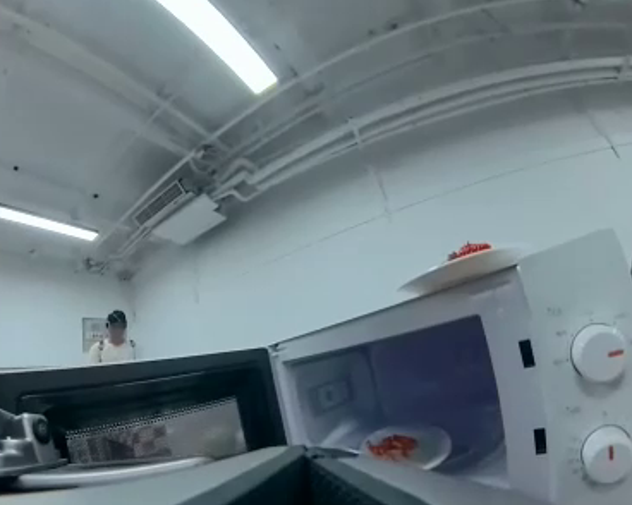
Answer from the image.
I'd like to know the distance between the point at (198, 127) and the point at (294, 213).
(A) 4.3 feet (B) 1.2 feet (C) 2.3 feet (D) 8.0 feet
A
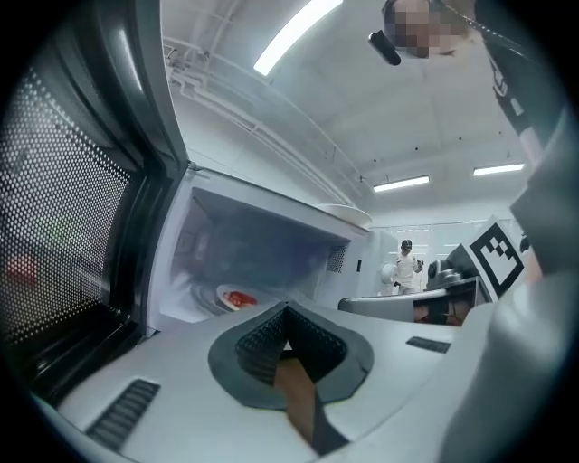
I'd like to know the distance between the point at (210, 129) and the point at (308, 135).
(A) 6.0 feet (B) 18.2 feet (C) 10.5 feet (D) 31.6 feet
A
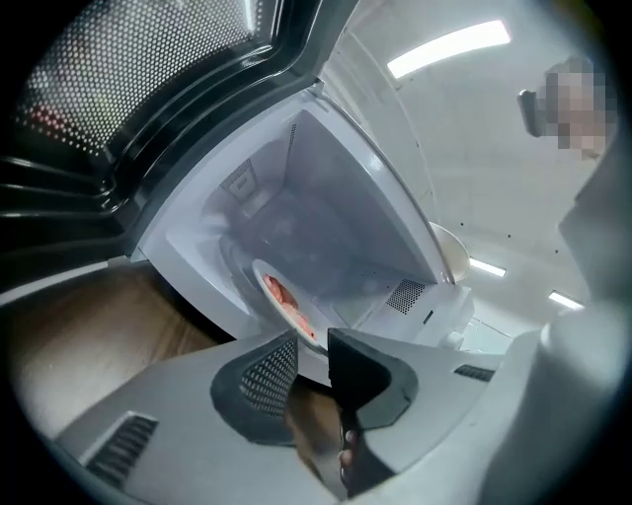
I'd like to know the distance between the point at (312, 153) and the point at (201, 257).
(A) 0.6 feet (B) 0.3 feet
A
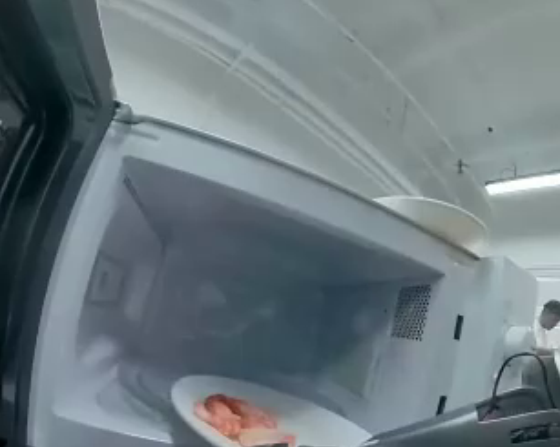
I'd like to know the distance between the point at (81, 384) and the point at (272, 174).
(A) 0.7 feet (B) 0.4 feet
A
